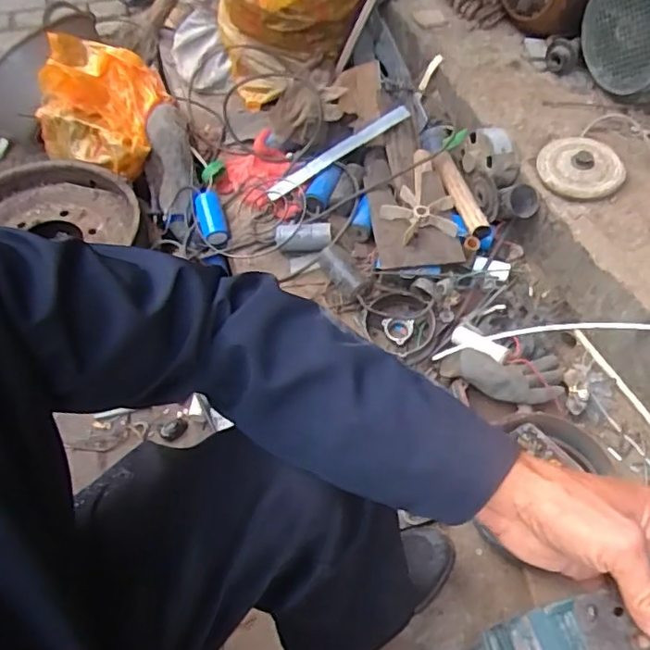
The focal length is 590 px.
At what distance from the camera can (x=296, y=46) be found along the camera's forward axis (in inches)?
54.16

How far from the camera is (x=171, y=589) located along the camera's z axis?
0.43 metres

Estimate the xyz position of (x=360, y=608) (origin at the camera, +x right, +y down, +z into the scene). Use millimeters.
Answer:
(37, 291, 603)

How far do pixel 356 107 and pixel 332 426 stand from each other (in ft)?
3.49

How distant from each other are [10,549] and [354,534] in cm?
27.8

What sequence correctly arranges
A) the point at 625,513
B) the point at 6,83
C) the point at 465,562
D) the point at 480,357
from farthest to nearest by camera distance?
1. the point at 6,83
2. the point at 480,357
3. the point at 465,562
4. the point at 625,513

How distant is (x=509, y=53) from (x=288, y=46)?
0.51m

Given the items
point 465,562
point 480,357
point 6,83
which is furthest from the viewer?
point 6,83

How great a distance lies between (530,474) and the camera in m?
0.36

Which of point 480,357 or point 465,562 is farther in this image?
point 480,357

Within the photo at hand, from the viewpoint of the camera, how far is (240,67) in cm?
147.2

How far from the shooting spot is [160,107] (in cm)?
139.6

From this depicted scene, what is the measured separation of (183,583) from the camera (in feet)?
1.41

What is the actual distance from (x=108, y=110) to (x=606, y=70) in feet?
3.58

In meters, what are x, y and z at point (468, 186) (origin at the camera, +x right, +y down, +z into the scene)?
(0.285, -0.274, 1.165)

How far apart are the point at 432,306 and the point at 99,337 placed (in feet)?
2.50

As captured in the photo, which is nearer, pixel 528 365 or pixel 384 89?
pixel 528 365

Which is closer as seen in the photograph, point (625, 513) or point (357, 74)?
point (625, 513)

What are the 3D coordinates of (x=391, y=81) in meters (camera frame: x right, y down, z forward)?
(0.154, -0.565, 1.368)

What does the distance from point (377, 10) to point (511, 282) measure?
0.82 meters

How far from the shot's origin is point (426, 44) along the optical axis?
55.94 inches

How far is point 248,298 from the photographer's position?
0.40 meters

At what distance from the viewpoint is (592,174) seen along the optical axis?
1045mm
